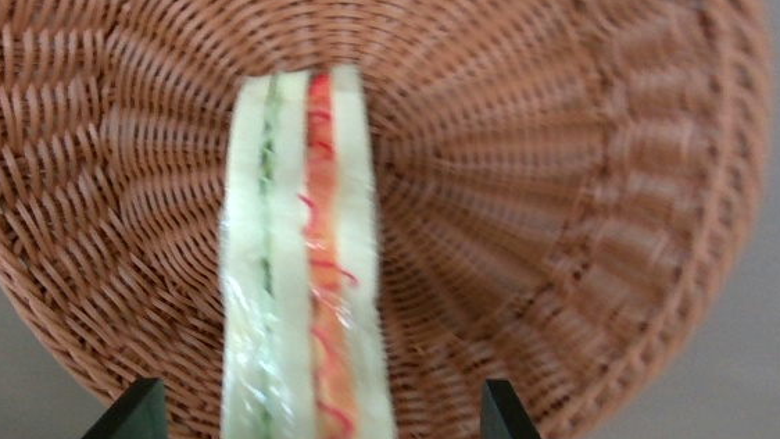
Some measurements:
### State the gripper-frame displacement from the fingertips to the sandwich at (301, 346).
0.7 cm to the left, 1.4 cm up and 0.1 cm back in the gripper frame.

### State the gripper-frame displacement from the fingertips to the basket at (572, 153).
9.9 cm to the right, 6.7 cm up and 7.5 cm forward in the gripper frame.

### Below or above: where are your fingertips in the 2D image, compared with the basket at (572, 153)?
The fingertips appear below the basket at (572, 153) in the 2D image.

